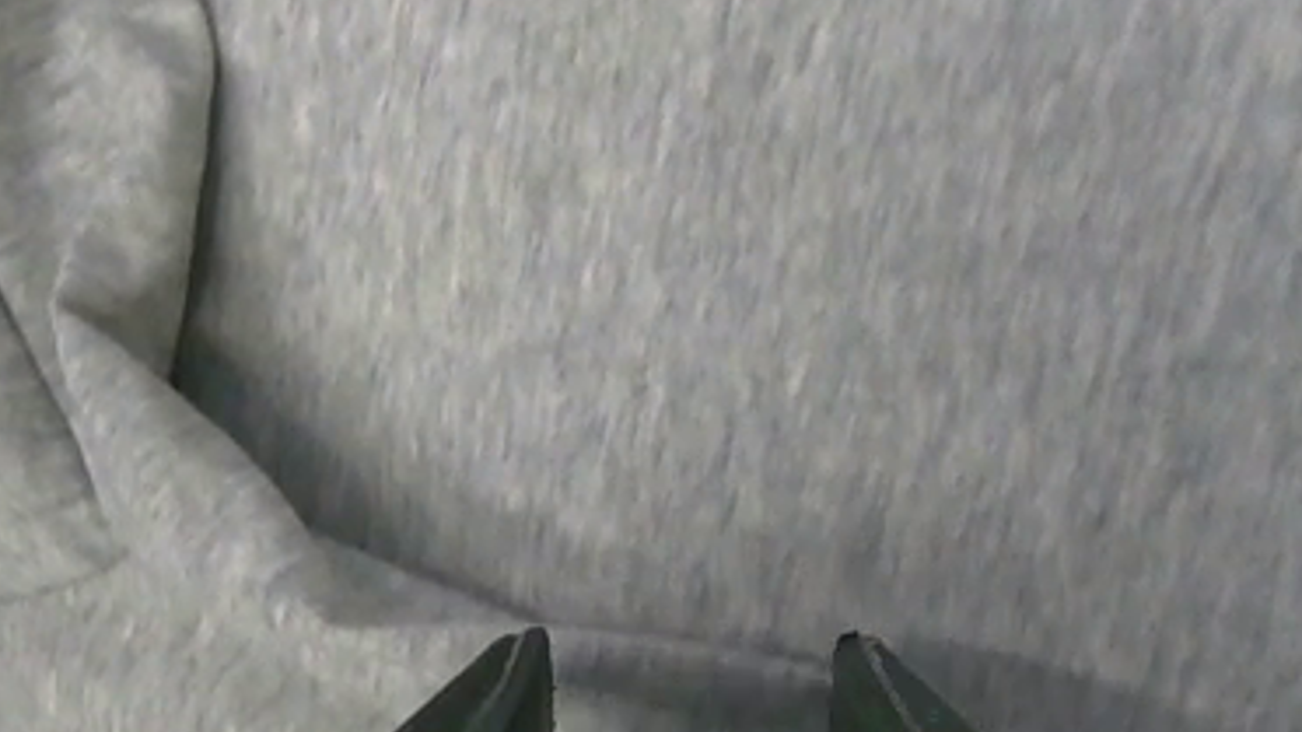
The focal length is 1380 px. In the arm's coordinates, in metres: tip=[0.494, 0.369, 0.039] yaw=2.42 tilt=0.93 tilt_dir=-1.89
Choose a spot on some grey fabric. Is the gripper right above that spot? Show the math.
Grey fabric: at (1086, 169)
Going straight down, the gripper lands at: (750, 651)
Offset right in the picture ≈ 0.039 m
Offset up in the picture ≈ 0.052 m
Picture right, in the arm's axes = (cos(yaw), sin(yaw)) = (cos(2.42), sin(2.42)) = (-0.751, 0.661)
Picture up, in the arm's axes = (-sin(yaw), cos(yaw)) = (-0.661, -0.751)
Move = offset right · picture right + offset up · picture up = 0.039 · (-0.751, 0.661) + 0.052 · (-0.661, -0.751) = (-0.064, -0.013) m
Target = tip + move = (0.494, 0.369) + (-0.064, -0.013) = (0.430, 0.356) m
Distance to move = √((-0.064)² + (-0.013)²) = 0.065 m
Lined up (within 0.02 m)? 0.065 ≥ 0.02, so no
